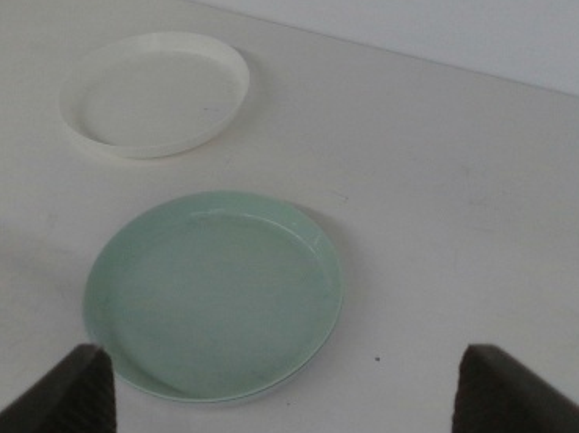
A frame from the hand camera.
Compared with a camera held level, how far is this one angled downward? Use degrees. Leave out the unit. 47
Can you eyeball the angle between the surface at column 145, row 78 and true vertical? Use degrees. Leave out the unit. 89
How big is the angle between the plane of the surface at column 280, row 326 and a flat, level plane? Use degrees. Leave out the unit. 1
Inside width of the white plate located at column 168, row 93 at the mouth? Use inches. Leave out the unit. 6.7
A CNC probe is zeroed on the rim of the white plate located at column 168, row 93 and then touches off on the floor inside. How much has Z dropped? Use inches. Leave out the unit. 0.5
